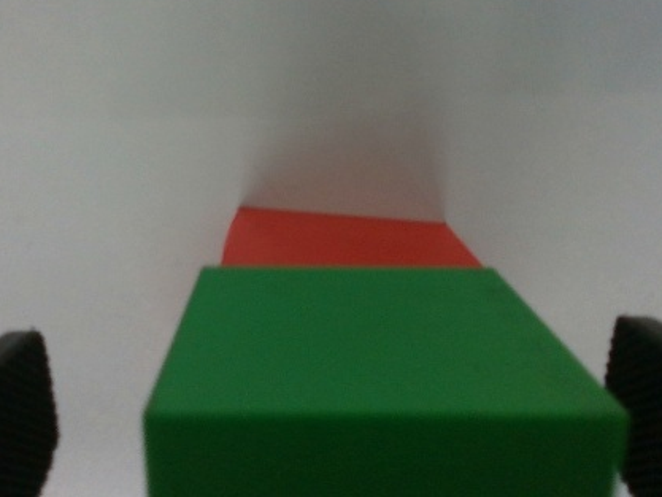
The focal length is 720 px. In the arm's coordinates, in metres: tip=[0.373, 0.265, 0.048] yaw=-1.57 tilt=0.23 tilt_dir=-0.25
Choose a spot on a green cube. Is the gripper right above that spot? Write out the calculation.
Green cube: at (384, 386)
Going straight down, the gripper lands at: (312, 321)
Error right in the picture ≈ 0.002 m
Error up in the picture ≈ 0.018 m, ignoring height (the point only appears below the landing spot because of the viewpoint)
Picture right, in the arm's axes = (cos(yaw), sin(yaw)) = (cos(-1.57), sin(-1.57)) = (0.001, -1.000)
Picture up, in the arm's axes = (-sin(yaw), cos(yaw)) = (1.000, 0.001)
Move = error right × picture right + error up × picture up = 0.002 × (0.001, -1.000) + 0.018 × (1.000, 0.001) = (0.018, -0.002) m
Target = tip + move = (0.373, 0.265) + (0.018, -0.002) = (0.391, 0.263) m
Length of the move = √(0.018² + (-0.002)²) = 0.018 m
Lined up (within 0.02 m)? 0.018 < 0.02, so yes
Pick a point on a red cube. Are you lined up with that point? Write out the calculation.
Red cube: at (348, 237)
Going straight down, the gripper lands at: (312, 321)
Error right in the picture ≈ 0.007 m
Error up in the picture ≈ 0.022 m
Picture right, in the arm's axes = (cos(yaw), sin(yaw)) = (cos(-1.57), sin(-1.57)) = (0.001, -1.000)
Picture up, in the arm's axes = (-sin(yaw), cos(yaw)) = (1.000, 0.001)
Move = error right × picture right + error up × picture up = 0.007 × (0.001, -1.000) + 0.022 × (1.000, 0.001) = (0.022, -0.007) m
Target = tip + move = (0.373, 0.265) + (0.022, -0.007) = (0.395, 0.258) m
Length of the move = √(0.022² + (-0.007)²) = 0.023 m
Lined up (within 0.02 m)? 0.023 ≥ 0.02, so no
